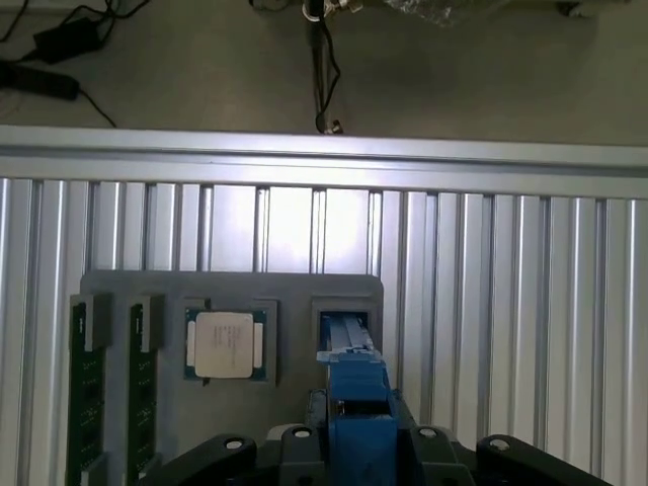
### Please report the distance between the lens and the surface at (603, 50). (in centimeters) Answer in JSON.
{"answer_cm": 114.6}

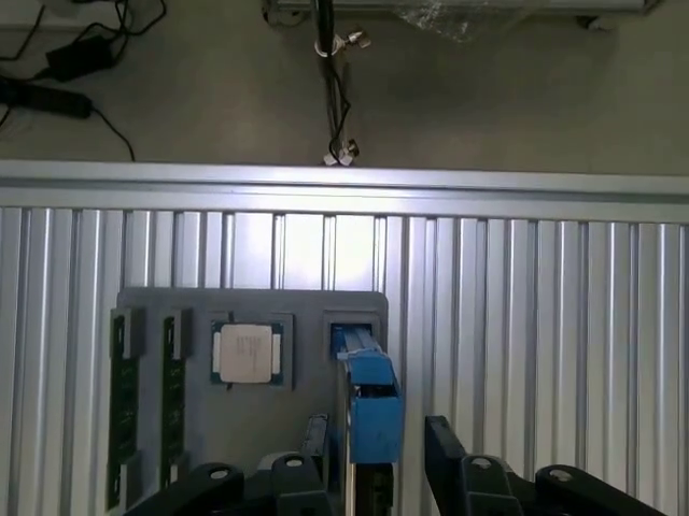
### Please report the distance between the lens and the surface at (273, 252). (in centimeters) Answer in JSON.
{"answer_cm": 33.1}

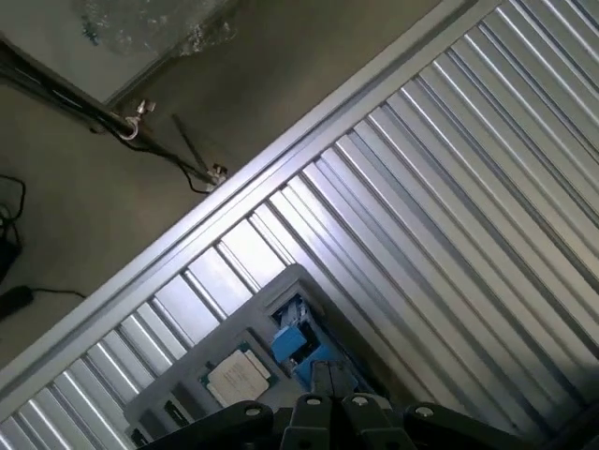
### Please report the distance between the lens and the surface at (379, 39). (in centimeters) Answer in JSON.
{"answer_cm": 120.4}

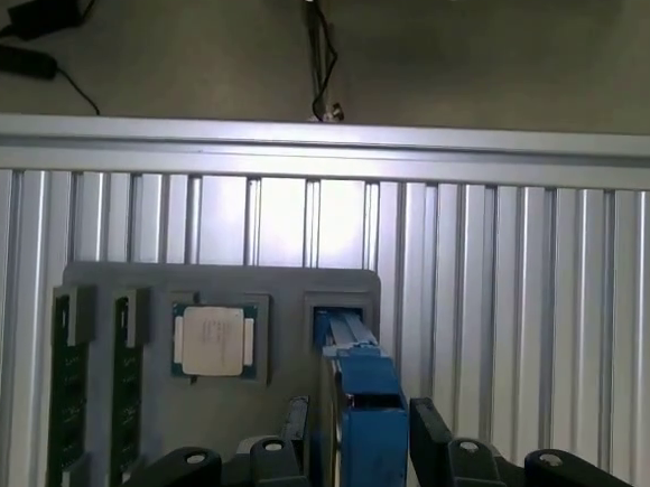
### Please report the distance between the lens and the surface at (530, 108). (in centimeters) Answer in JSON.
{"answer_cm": 114.0}

